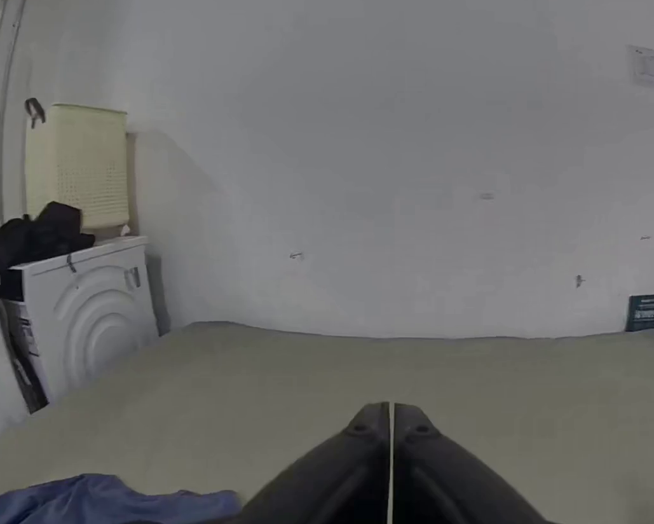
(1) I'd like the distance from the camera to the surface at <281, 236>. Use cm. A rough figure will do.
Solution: About 125 centimeters from the camera.
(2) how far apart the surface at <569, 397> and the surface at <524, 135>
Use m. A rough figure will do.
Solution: It comes to 0.80 meters.
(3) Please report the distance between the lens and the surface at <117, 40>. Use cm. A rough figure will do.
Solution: 131 centimeters from the camera.
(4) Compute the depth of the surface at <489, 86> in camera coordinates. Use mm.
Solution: 977 millimeters.
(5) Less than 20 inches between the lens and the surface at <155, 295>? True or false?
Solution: False
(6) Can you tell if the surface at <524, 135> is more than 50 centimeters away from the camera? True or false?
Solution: True
